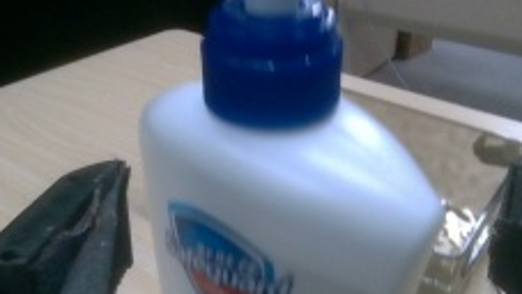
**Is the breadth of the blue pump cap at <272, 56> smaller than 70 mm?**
Yep

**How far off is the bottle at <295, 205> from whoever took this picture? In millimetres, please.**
120

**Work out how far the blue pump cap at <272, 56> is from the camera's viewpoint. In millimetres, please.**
114

